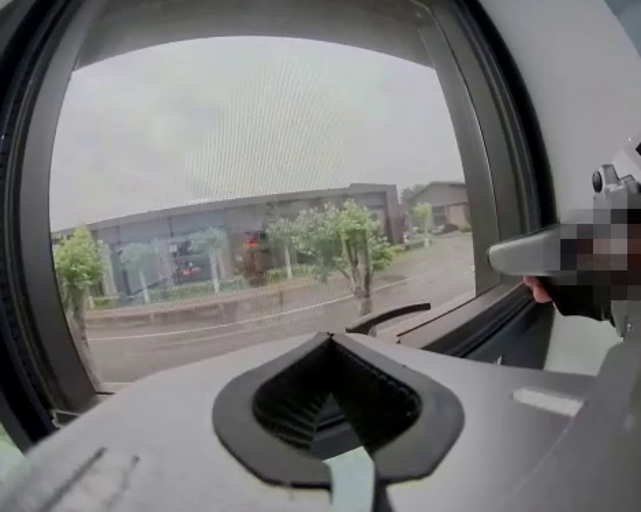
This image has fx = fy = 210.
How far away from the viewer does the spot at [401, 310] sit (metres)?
0.244 meters.
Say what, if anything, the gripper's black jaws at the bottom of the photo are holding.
The black jaws don't appear to be holding anything.
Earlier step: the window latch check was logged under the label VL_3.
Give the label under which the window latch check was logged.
VL_3
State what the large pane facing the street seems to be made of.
It seems to be made of clear glass.
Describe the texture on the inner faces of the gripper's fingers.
Ridged, with rows of fine ribs
